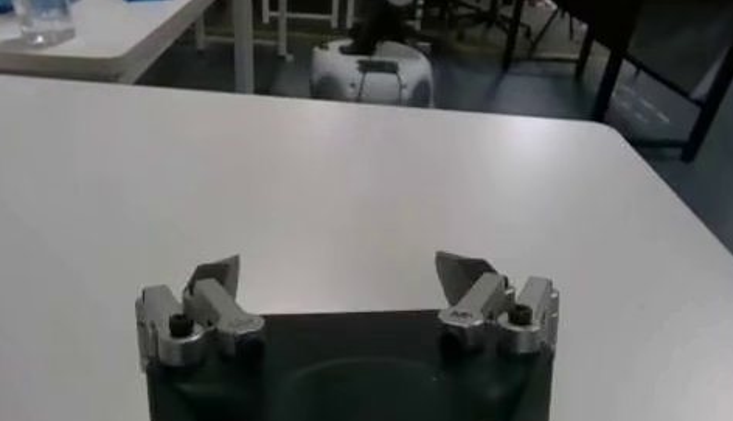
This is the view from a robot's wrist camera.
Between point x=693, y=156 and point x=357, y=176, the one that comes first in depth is point x=357, y=176.
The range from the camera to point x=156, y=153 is 18.1 inches.
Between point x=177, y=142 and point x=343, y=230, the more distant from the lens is point x=177, y=142.
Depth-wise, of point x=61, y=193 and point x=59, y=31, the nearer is point x=61, y=193.
